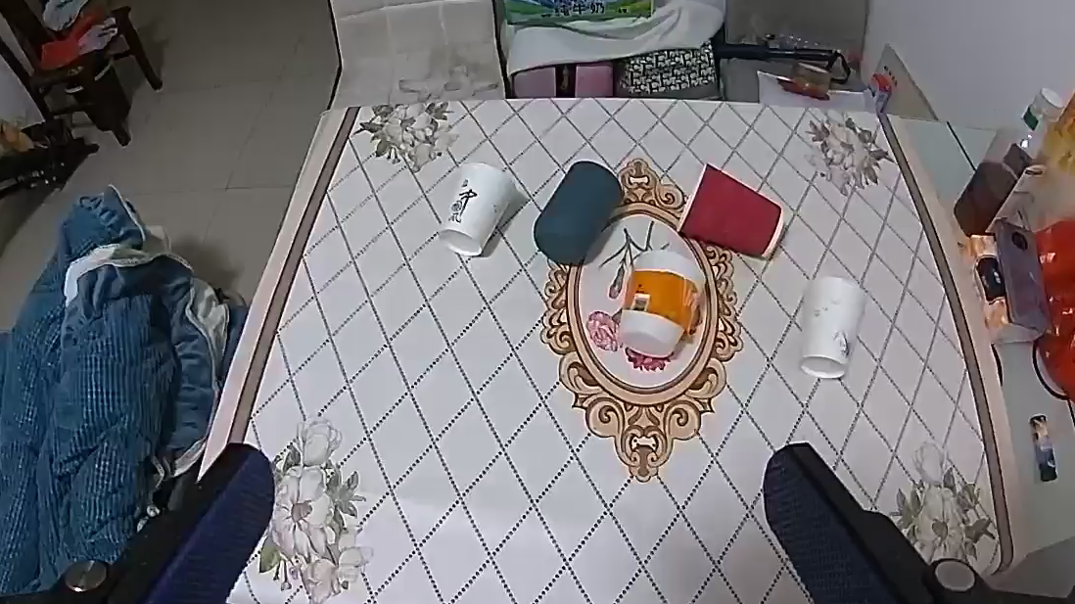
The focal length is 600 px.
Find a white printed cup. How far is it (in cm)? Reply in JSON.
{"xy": [476, 209], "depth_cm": 66.9}
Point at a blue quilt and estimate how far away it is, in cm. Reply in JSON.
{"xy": [60, 390], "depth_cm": 86.2}
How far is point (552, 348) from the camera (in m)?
0.625
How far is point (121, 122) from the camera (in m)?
2.108
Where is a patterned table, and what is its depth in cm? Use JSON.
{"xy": [412, 390], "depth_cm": 60.5}
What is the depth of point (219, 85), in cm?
223.1
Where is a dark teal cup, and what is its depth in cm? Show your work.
Location: (577, 211)
Opposite edges: (548, 258), (607, 168)
Size in the image = √((607 - 548)² + (258 - 168)²) = 108 px
Actual size ≈ 12.5 cm
Depth = focal length × actual size / size in the image = 600 × 12.5 / 108 = 69.4 cm
